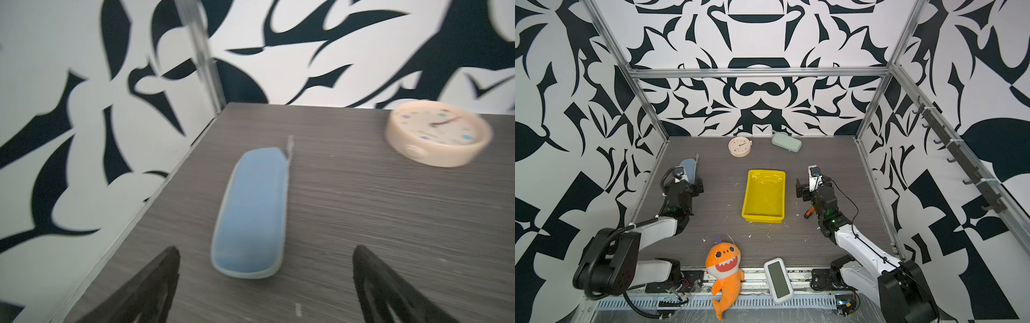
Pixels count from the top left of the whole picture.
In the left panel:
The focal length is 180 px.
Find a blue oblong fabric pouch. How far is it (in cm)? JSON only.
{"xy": [250, 201], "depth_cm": 22.3}
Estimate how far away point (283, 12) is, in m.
0.36
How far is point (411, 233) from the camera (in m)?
0.21
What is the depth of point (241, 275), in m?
0.18
